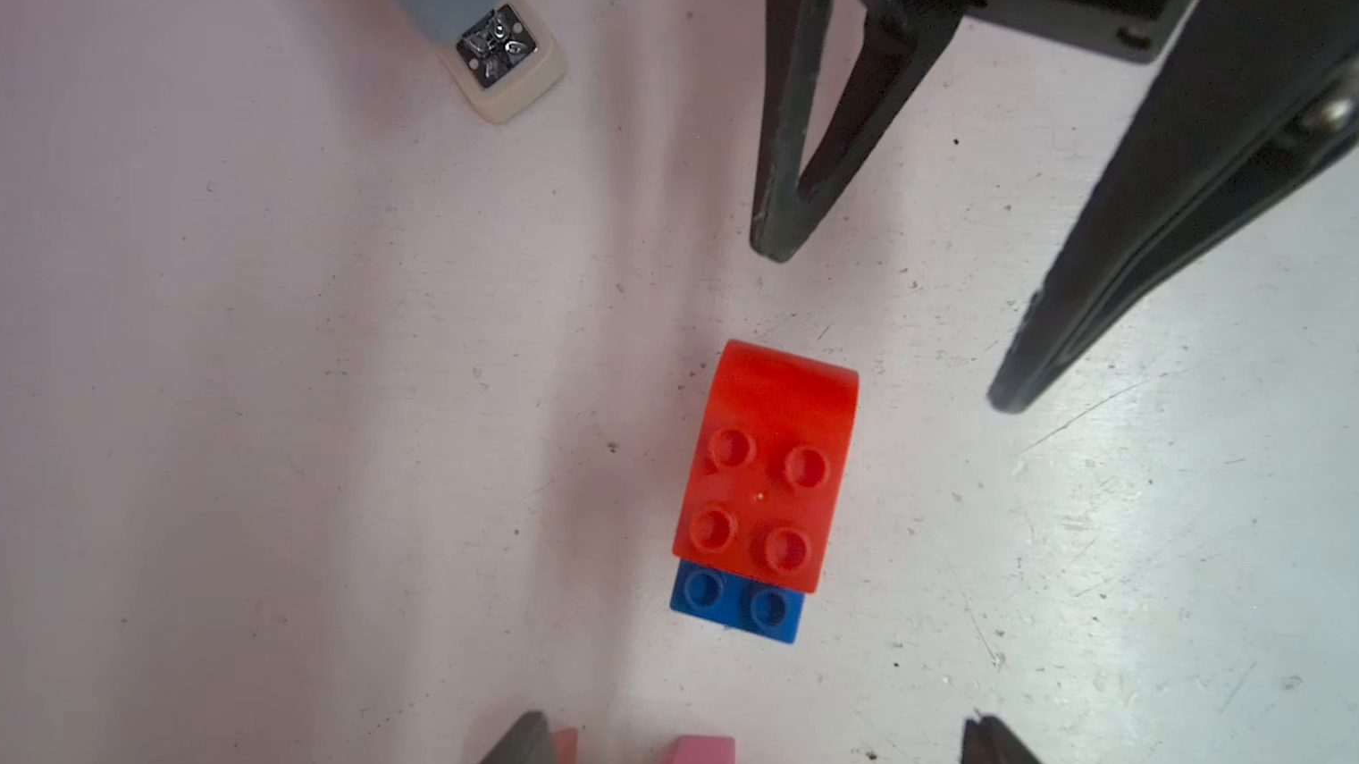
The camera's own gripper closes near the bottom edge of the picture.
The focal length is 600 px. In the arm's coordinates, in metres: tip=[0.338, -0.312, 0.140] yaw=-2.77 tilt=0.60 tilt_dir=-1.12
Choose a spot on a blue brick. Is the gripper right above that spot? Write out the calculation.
Blue brick: pixel (723, 599)
Spot straight below the gripper: (769, 604)
Gap right in the image: about -0.008 m
Gap up in the image: about 0.015 m
Image right, in the arm's axes = (cos(yaw), sin(yaw)) = (cos(-2.77), sin(-2.77)) = (-0.932, -0.363)
Image up, in the arm's axes = (-sin(yaw), cos(yaw)) = (0.363, -0.932)
Move = gap right * image right + gap up * image up = -0.008 * (-0.932, -0.363) + 0.015 * (0.363, -0.932) = (0.013, -0.011) m
New position = tip + move = (0.338, -0.312) + (0.013, -0.011) = (0.351, -0.323) m
Distance to move = sqrt(0.013^2 + (-0.011)^2) = 0.017 m
Lined up (within 0.02 m)? 0.017 < 0.02, so yes
